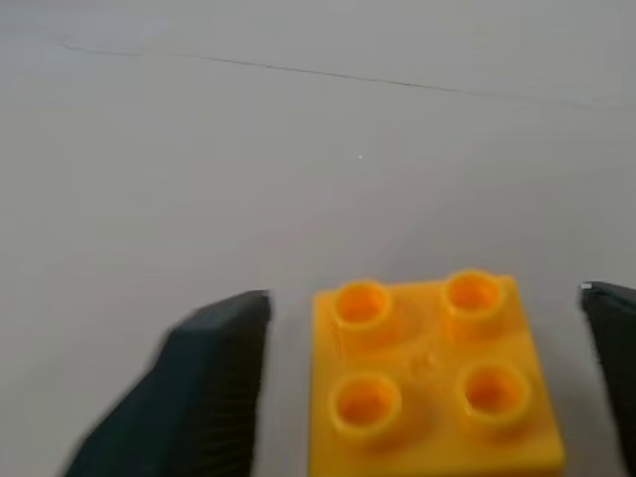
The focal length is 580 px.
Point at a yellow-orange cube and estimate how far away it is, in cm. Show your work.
Position in the image: (432, 420)
Opposite edges: (309, 434), (555, 414)
Apparent size = sqrt((555 - 309)**2 + (434 - 414)**2) = 247 px
Physical size ~ 3.2 cm
Distance = focal length * physical size / apparent size = 580 * 3.2 / 247 = 7.5 cm
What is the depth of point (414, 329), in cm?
8.7
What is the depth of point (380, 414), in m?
0.077
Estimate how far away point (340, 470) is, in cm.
7.2
